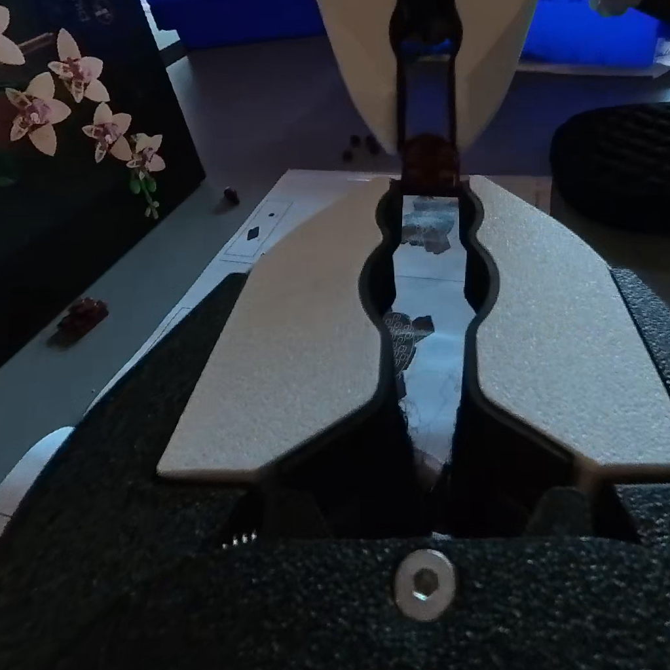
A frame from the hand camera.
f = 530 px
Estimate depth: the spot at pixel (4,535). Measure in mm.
71 mm
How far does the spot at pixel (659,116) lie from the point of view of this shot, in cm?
28.8 cm
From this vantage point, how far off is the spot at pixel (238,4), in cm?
55.1 cm
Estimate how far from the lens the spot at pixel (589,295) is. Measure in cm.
8.4 cm
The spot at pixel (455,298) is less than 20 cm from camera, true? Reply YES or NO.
NO
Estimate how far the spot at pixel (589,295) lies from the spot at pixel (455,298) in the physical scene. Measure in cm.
16.2 cm
